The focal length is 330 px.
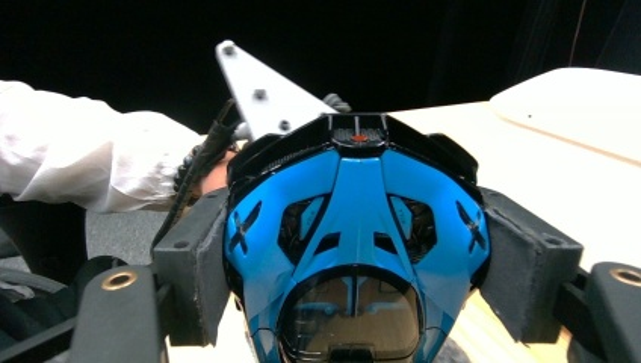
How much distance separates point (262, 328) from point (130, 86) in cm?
117.4

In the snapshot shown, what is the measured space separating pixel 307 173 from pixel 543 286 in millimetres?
55

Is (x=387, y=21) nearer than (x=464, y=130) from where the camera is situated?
No

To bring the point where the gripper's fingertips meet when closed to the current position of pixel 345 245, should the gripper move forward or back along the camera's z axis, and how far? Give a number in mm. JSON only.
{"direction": "back", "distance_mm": 41}

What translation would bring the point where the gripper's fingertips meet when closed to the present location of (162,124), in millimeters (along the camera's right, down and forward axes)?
(-154, -59, 190)

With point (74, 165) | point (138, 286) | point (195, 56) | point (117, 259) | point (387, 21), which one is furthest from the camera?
point (387, 21)

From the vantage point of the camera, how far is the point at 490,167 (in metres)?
0.446

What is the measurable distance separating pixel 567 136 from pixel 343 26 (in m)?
0.933

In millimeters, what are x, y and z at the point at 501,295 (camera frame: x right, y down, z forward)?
(44, 28, 79)

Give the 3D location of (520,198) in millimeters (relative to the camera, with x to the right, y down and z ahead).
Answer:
(237, 21, 386)

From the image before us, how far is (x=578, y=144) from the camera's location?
502 millimetres

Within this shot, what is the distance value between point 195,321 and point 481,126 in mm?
586

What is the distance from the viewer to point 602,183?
0.411 meters

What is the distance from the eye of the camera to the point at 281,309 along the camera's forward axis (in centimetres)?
7.6

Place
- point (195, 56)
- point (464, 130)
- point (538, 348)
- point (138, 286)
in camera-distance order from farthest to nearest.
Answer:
1. point (195, 56)
2. point (464, 130)
3. point (538, 348)
4. point (138, 286)

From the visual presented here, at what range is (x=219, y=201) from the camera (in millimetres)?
88

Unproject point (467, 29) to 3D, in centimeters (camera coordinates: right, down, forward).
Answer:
(65.8, -67.6, 145.4)

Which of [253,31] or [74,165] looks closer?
[74,165]

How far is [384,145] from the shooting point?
0.228 feet

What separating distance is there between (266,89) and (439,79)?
1561 mm

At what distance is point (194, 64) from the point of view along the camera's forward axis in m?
1.078

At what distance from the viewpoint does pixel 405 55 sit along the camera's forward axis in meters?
1.404

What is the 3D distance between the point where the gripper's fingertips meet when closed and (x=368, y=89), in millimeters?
1375

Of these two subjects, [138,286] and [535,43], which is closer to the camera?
[138,286]

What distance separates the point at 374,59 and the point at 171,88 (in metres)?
0.790

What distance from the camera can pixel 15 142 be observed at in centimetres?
28.3

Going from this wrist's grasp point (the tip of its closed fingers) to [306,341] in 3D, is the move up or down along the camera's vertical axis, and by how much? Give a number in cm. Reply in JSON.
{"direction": "down", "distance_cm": 3.1}
